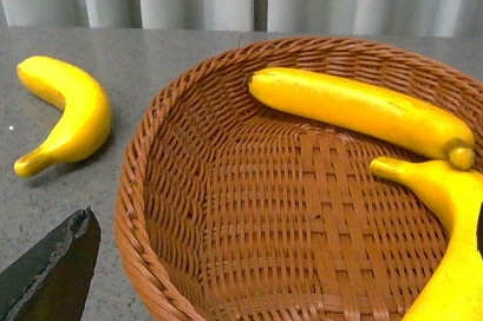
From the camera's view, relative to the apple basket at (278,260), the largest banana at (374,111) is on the right.
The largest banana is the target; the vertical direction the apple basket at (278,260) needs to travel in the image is up.
